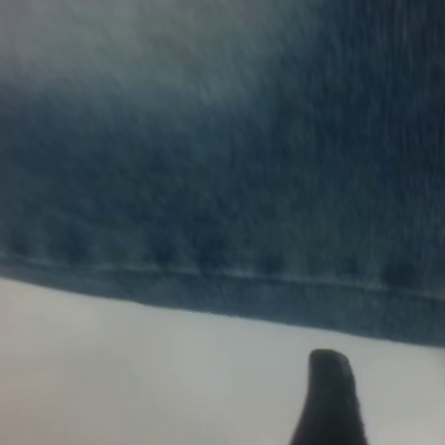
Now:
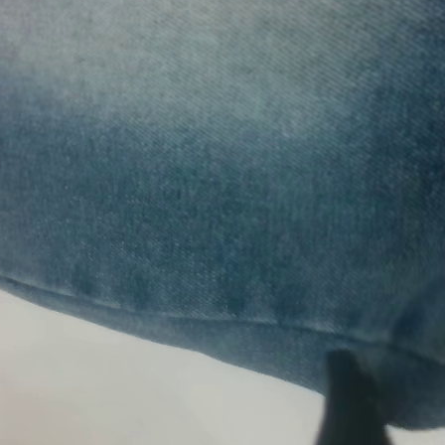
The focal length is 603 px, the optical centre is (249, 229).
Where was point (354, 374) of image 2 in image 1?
on the gripper
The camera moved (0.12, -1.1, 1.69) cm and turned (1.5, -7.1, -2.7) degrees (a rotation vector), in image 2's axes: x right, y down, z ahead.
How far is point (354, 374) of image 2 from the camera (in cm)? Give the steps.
Match in image 1: it moves with the camera, so can't triangulate
Depth ≈ 11.0 cm
